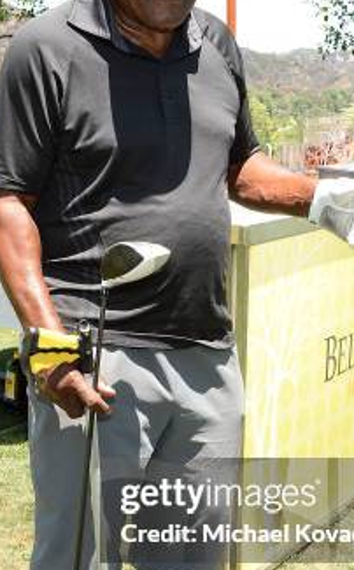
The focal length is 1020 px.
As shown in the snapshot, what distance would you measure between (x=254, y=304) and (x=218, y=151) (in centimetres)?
101

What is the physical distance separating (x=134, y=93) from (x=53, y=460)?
36.6 inches

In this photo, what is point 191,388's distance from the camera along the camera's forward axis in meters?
2.72

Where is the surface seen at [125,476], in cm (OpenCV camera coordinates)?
(-14, 50, 267)

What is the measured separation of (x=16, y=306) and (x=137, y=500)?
2.21 feet

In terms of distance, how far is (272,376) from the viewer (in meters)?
3.74

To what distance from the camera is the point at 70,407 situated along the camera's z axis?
7.68ft

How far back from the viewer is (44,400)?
2.54 meters

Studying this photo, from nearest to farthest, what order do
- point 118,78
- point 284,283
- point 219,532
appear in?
point 118,78 < point 219,532 < point 284,283

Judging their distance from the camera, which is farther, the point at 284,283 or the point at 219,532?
the point at 284,283

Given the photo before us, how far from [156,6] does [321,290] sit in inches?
71.0

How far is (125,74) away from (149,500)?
3.70 feet

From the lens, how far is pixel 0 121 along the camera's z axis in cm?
241

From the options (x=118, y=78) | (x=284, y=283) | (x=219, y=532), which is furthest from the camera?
(x=284, y=283)

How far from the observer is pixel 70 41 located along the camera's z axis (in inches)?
96.3

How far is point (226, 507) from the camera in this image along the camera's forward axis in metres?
2.94

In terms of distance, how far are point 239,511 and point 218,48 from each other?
1854 millimetres

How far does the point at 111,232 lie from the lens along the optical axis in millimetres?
2496

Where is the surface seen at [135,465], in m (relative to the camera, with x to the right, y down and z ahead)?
(-0.11, 0.47, 2.67)

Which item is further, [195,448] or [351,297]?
[351,297]

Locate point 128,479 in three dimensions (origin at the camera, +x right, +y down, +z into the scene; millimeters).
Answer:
(-127, 514, 2683)

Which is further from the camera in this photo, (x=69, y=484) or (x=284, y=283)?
(x=284, y=283)

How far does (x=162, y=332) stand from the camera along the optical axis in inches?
103
